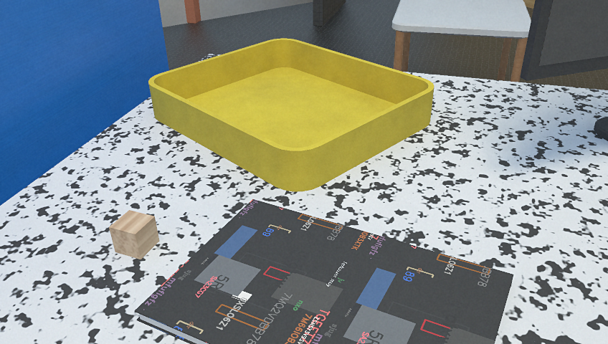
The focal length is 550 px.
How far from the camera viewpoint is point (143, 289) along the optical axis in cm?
39.9

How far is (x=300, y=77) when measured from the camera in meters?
0.746

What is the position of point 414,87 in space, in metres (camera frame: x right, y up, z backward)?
(0.128, 0.098, -0.636)

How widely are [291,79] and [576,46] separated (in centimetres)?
38.5

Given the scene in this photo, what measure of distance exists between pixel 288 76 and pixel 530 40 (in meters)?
0.383

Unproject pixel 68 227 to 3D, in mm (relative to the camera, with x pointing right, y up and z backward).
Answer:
(-201, -47, -466)

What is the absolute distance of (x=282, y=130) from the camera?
611mm

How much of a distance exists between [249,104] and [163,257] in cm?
28.9

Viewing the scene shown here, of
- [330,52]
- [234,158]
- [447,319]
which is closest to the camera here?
[447,319]

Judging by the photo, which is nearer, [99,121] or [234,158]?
[234,158]

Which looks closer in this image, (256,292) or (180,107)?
(256,292)

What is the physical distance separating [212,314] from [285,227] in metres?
0.105

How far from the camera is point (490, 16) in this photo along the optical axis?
71.08 inches

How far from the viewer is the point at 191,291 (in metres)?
0.384

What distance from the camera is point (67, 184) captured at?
0.526m

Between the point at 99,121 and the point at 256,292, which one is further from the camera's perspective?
the point at 99,121

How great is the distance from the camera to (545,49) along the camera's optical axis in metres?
0.426

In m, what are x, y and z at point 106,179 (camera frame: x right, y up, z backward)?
(-0.193, -0.007, -0.532)

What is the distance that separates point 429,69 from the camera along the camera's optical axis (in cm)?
267.7

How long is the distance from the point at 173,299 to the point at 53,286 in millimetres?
100

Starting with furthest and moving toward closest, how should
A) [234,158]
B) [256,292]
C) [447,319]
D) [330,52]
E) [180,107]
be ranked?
[330,52] → [180,107] → [234,158] → [256,292] → [447,319]

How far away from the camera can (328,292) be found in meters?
0.380

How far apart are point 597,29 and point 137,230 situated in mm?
394
